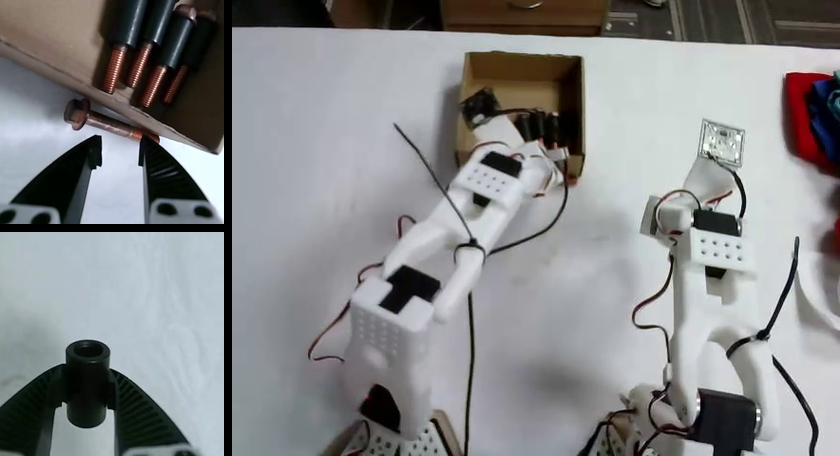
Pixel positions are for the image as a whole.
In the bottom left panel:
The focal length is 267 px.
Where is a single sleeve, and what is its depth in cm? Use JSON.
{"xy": [88, 366], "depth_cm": 11.9}
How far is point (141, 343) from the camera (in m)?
0.181
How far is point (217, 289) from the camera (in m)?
0.180
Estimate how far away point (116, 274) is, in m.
0.185
